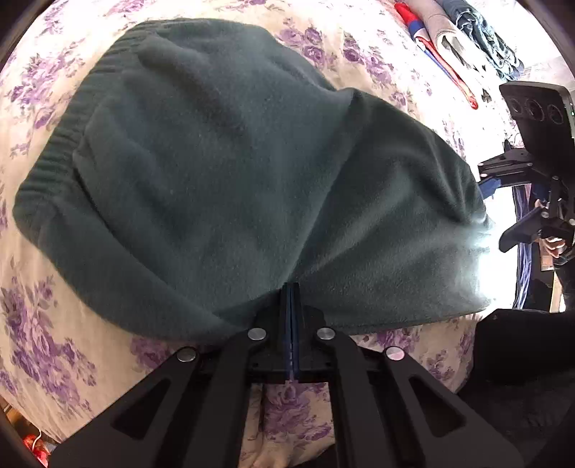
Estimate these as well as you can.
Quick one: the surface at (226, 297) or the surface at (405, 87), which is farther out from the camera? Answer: The surface at (405, 87)
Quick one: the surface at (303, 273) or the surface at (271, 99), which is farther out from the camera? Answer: The surface at (303, 273)
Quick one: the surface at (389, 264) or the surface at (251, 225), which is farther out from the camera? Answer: The surface at (389, 264)
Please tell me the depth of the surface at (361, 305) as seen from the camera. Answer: 0.114 metres
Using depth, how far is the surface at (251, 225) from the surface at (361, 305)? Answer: 0.075 metres
